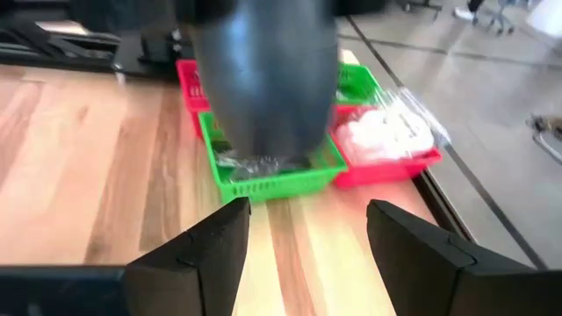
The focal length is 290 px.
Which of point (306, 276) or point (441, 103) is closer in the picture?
point (306, 276)

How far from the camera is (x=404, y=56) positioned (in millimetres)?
3115

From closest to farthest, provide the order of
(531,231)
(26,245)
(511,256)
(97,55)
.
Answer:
(26,245) < (97,55) < (511,256) < (531,231)

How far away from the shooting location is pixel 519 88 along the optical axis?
3.215m

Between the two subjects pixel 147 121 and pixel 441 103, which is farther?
pixel 441 103

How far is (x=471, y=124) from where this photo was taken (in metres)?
2.422

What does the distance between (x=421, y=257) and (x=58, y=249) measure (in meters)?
0.304

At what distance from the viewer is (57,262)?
0.809ft

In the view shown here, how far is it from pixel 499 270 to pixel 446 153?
7.544 feet

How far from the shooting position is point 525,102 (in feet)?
9.799

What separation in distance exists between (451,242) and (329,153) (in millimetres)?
286

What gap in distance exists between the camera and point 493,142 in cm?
228.4

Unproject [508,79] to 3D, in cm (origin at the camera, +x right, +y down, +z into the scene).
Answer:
(269.5, -94.7, 332.8)

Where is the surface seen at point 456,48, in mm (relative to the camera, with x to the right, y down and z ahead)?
(2258, -1428, 3630)

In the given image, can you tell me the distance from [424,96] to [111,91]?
271.2 cm

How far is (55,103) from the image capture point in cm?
36.9

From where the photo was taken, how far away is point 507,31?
4690 mm
